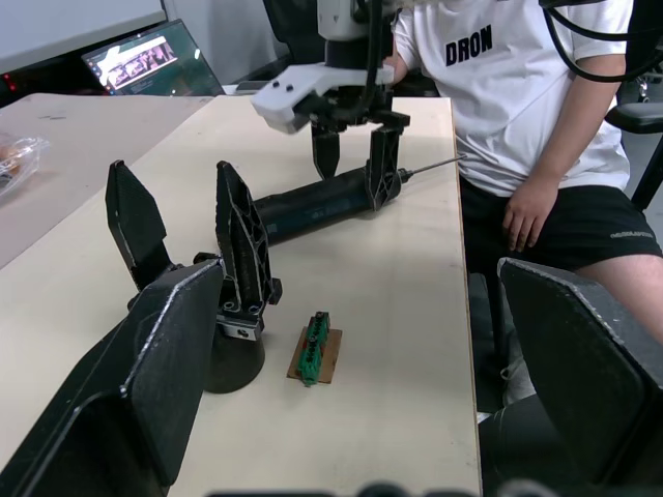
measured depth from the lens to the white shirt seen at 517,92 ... 80.2 centimetres
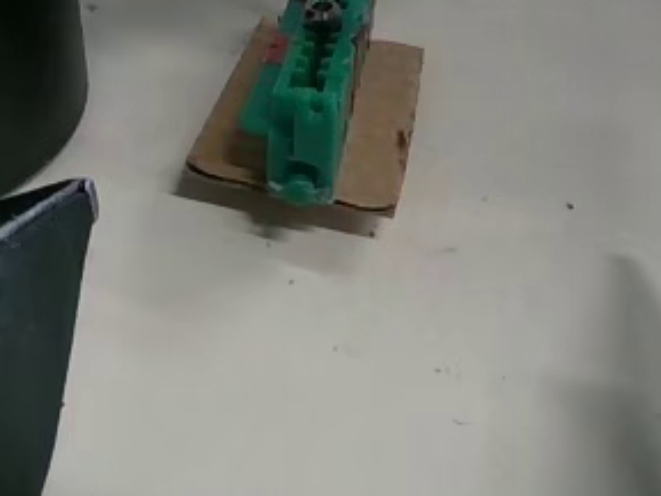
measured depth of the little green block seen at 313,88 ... 11.3 centimetres
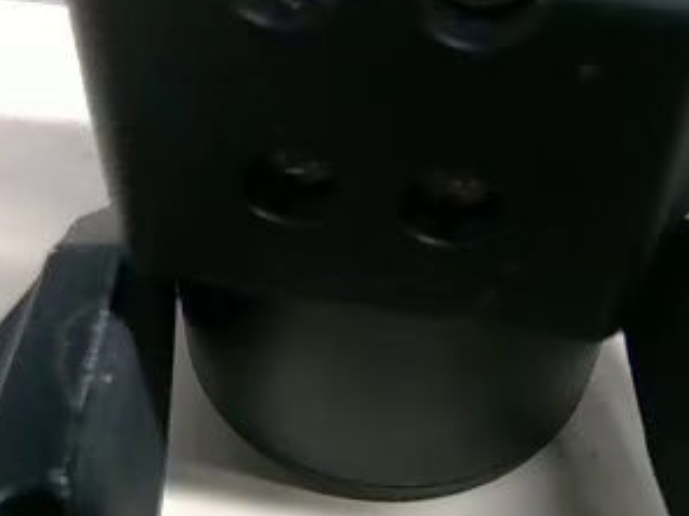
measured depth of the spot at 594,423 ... 10.2 centimetres
